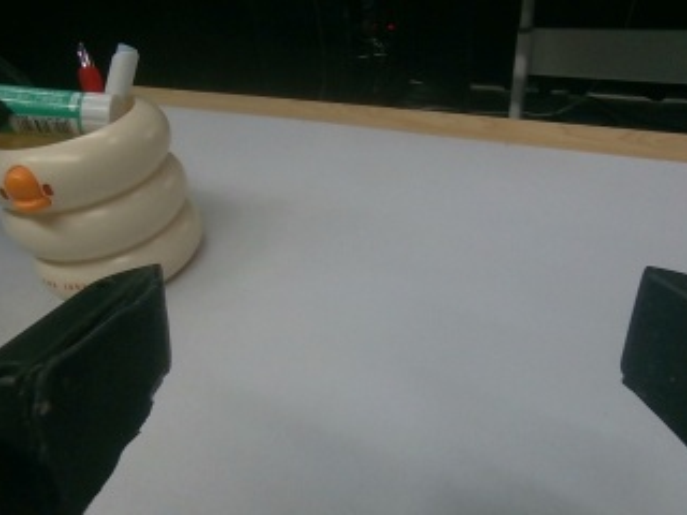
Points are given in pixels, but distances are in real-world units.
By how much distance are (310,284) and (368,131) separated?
0.688 ft

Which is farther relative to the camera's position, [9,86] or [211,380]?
[9,86]

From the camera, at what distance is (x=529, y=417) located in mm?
195

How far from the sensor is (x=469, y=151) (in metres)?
0.382

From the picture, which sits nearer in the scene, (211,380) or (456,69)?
(211,380)

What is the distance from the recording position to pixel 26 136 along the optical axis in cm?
24.9

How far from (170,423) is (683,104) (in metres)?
2.225

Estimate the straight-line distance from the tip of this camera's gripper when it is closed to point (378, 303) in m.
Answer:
0.146

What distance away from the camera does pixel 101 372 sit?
0.217ft

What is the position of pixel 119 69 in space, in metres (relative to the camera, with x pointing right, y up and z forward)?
(-0.117, 0.098, 0.242)

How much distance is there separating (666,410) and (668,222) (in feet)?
0.843

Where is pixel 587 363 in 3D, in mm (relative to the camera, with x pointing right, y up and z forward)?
(112, -49, 212)

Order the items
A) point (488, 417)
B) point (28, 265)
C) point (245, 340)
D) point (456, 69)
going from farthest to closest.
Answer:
point (456, 69) → point (28, 265) → point (245, 340) → point (488, 417)

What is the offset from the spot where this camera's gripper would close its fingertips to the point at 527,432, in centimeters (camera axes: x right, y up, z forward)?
(6.6, -6.3, 7.8)

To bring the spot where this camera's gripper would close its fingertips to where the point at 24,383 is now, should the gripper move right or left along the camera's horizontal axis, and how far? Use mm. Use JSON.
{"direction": "left", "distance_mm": 47}

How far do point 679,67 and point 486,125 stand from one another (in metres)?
1.320

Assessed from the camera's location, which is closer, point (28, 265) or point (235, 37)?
point (28, 265)

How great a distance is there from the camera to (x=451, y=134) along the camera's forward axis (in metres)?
0.459

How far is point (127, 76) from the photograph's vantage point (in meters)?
0.245

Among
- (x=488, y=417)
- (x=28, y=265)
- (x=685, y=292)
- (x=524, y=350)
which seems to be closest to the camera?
(x=685, y=292)

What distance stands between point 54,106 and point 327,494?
0.752 ft

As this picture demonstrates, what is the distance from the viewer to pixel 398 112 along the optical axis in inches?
20.23

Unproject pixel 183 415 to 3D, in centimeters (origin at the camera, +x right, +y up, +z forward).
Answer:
(-7.4, -7.3, 21.4)

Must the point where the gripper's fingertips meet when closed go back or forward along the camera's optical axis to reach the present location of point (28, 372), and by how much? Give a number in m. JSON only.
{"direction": "back", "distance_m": 0.057}

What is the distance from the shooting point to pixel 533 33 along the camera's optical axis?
4.908 feet

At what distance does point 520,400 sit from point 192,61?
162.8 cm

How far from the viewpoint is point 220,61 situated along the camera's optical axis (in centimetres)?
163.4
